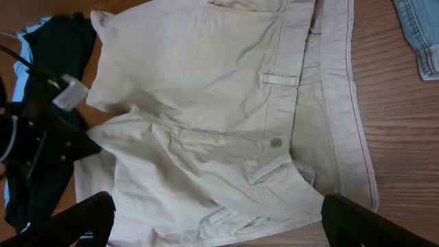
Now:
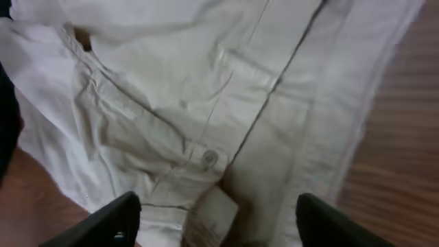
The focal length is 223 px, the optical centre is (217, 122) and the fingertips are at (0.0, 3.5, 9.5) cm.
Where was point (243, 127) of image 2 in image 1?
[290, 112]
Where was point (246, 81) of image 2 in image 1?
[281, 86]
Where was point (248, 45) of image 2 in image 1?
[275, 67]
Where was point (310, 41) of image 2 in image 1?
[308, 53]
